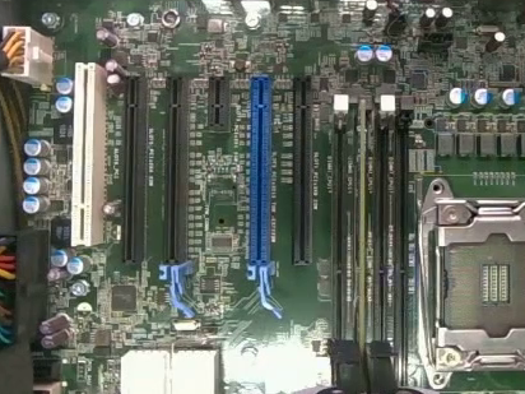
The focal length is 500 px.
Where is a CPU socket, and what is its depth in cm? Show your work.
Pixel: (497, 307)
Edges: (498, 200), (500, 369)
Span in the image = √((500 - 498)² + (369 - 200)²) = 169 px
Actual span ≈ 8.3 cm
Distance = focal length × actual span / span in the image = 500 × 8.3 / 169 = 24.6 cm
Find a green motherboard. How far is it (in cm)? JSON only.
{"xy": [367, 123], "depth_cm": 24.7}
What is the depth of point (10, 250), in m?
0.223
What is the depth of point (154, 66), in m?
0.250
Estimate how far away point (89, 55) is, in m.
0.249
